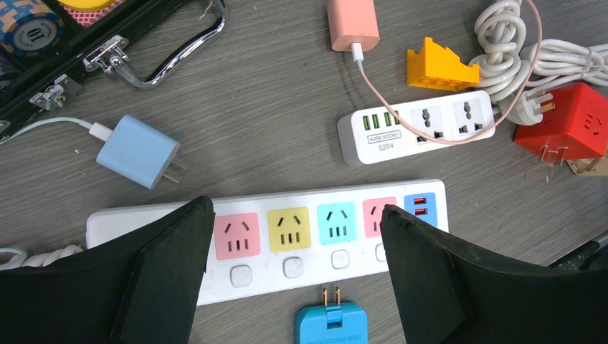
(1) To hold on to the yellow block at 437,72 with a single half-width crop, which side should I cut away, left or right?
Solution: left
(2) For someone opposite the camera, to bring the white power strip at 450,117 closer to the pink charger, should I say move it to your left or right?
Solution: right
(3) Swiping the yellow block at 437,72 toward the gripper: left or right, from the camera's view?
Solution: left
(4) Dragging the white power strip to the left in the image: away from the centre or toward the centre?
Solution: toward the centre
